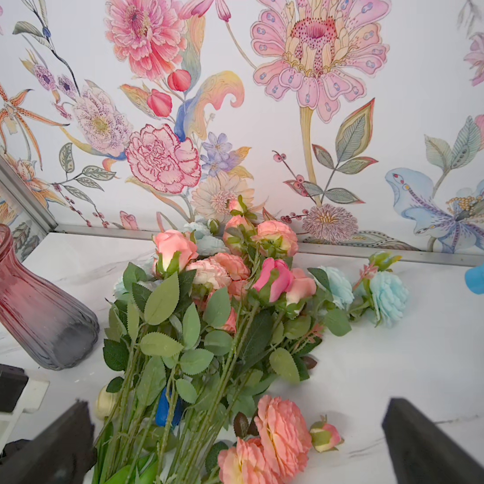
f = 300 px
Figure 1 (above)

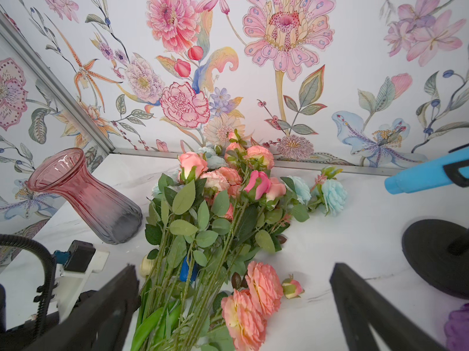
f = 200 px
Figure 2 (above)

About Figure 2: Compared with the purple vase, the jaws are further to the right in the image.
